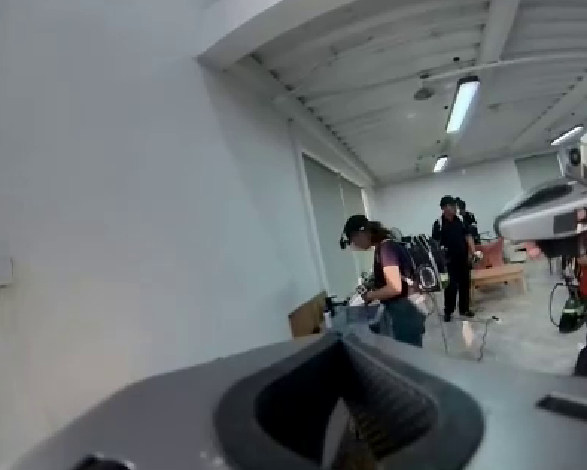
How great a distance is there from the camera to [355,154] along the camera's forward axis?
3.60 m

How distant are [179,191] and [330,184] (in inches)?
93.88

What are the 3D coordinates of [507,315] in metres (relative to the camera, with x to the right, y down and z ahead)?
(2.550, 1.054, 1.914)

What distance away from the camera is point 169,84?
0.94m

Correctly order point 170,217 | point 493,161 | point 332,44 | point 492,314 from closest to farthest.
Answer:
1. point 170,217
2. point 332,44
3. point 492,314
4. point 493,161

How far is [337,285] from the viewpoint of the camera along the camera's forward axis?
263.1cm

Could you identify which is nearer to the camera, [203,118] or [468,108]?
[203,118]

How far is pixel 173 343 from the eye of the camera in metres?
0.82

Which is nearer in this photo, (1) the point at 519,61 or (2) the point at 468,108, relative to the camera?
(1) the point at 519,61

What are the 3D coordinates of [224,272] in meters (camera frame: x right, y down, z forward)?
(-0.345, 0.184, 1.120)

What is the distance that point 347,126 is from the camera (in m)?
2.60

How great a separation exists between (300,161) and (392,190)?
10.507 feet

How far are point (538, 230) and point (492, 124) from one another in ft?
14.41

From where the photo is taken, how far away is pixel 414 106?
86.29 inches

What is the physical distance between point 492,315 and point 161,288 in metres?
3.32

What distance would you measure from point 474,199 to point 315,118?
389.4 centimetres

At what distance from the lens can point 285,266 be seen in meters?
1.59

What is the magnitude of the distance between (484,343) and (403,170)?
3.67 metres

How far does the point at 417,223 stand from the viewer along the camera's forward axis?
423.7 cm

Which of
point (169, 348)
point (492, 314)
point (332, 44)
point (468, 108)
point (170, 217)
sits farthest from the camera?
point (492, 314)

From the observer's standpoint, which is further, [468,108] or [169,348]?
[468,108]

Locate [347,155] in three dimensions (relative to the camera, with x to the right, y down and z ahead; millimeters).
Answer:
(805, -1216, 3236)

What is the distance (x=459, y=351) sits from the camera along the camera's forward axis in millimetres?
1747
